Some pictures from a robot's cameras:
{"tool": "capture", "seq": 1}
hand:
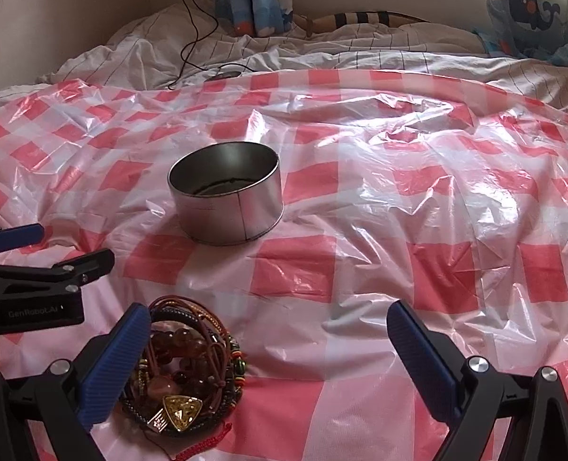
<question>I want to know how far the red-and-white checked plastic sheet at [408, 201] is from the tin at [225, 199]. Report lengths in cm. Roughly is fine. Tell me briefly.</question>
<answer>Somewhere around 15 cm.</answer>
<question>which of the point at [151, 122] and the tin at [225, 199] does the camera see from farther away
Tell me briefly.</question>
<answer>The point at [151, 122] is the more distant one.</answer>
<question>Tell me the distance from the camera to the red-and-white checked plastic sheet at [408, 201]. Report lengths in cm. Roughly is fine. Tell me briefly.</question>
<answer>That's 23 cm.</answer>
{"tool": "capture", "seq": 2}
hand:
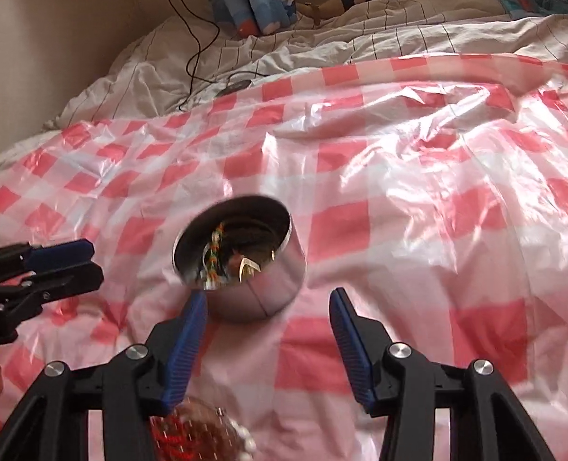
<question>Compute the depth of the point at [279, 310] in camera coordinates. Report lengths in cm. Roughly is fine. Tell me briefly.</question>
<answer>The depth is 21 cm.</answer>
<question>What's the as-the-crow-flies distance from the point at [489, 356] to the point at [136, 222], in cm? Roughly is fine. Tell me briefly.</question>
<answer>I get 37 cm.</answer>
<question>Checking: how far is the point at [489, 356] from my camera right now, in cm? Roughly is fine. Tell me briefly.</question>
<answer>It's roughly 13 cm from the lens.</answer>
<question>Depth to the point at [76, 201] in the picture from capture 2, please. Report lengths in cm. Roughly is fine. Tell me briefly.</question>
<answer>About 39 cm from the camera.</answer>
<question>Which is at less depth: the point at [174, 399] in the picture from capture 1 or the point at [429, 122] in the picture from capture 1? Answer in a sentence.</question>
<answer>The point at [174, 399] in the picture from capture 1 is in front.</answer>
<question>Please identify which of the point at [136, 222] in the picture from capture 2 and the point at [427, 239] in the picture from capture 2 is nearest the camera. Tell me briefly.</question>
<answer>That's the point at [427, 239] in the picture from capture 2.</answer>
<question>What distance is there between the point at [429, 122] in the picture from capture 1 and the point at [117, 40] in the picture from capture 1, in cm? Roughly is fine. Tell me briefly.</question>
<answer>approx 86 cm</answer>
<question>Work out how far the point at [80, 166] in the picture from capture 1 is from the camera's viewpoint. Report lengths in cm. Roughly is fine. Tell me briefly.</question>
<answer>35 cm from the camera.</answer>
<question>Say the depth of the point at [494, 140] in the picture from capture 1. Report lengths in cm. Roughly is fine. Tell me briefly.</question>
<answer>Looks like 33 cm.</answer>
